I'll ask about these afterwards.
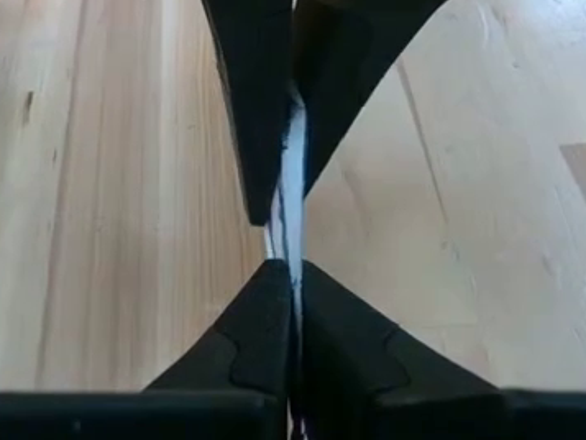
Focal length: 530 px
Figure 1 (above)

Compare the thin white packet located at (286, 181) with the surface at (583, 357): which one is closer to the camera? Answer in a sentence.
That's the thin white packet located at (286, 181).
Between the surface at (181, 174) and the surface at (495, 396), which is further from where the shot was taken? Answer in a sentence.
I'd go with the surface at (181, 174).
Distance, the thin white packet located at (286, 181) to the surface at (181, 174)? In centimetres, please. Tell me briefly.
Approximately 7.1 cm.
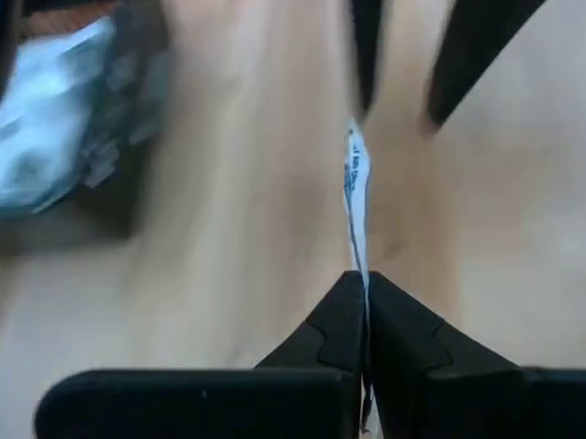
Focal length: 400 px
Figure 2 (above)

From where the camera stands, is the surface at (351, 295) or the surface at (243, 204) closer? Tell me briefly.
The surface at (351, 295), it seems.
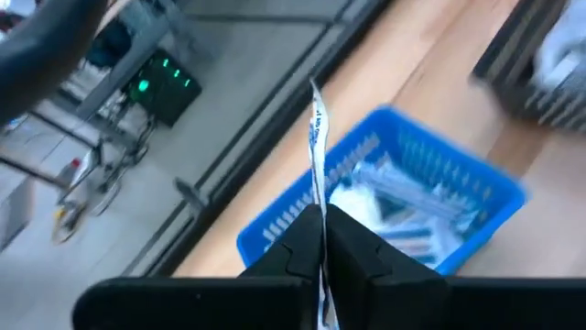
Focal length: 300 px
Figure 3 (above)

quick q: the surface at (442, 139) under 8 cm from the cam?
no
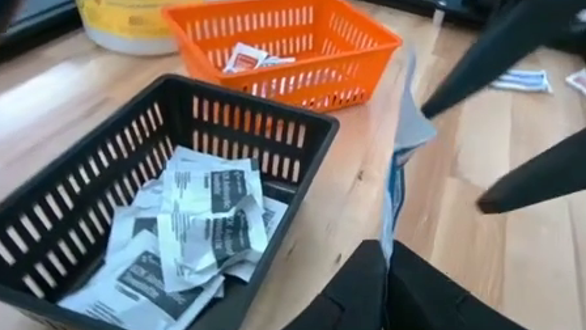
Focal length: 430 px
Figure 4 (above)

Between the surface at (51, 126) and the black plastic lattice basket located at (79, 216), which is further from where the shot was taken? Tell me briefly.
Probably the surface at (51, 126).
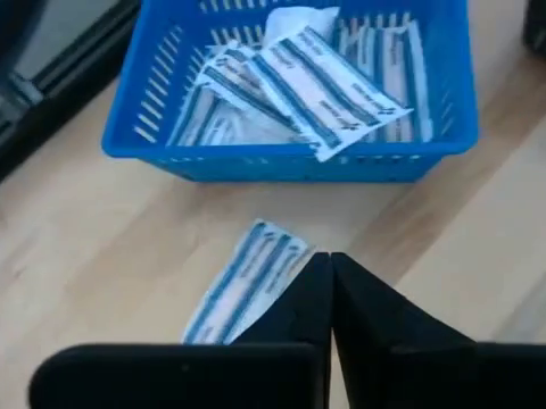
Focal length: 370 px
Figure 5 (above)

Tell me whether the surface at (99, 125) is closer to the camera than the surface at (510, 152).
no
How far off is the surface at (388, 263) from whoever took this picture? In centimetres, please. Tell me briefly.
Looks like 17.3 cm.
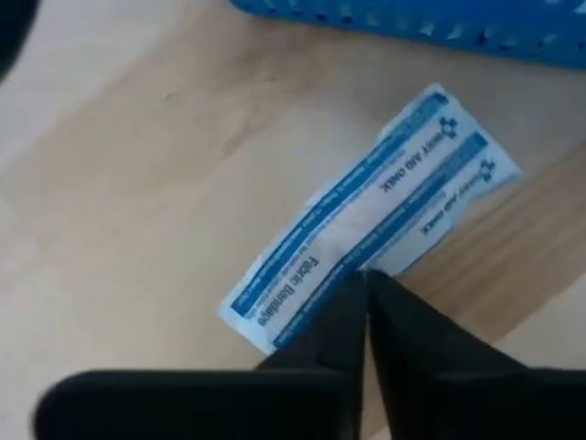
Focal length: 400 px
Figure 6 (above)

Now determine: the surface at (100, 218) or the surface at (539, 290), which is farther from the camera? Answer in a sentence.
That would be the surface at (100, 218).
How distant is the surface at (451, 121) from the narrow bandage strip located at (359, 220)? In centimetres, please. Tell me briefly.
About 3.3 cm apart.
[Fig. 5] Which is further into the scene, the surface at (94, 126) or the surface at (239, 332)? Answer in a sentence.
The surface at (94, 126) is farther.
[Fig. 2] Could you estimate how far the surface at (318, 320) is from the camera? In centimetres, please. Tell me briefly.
Depth: 7.4 cm.
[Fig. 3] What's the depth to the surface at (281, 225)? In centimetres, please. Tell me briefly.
About 24.1 cm from the camera.
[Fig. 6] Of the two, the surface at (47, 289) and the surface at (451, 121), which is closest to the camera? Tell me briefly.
The surface at (451, 121), it seems.
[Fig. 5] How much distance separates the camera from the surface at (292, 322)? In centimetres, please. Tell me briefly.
Estimated at 6.4 cm.
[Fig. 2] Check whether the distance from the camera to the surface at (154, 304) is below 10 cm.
no
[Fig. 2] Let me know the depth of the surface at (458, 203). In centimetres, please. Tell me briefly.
Somewhere near 14.8 cm.
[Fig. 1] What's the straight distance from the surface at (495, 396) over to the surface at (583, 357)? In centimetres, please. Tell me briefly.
Looks like 13.0 cm.
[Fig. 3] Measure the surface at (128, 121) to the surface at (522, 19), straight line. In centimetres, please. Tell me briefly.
Around 294.3 cm, point to point.
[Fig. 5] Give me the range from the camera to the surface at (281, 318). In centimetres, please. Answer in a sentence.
Its depth is about 6.6 cm.
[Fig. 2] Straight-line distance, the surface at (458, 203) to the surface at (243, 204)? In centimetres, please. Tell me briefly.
Around 8.7 cm, point to point.
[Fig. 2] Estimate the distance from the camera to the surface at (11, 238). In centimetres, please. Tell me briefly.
Depth: 16.6 cm.
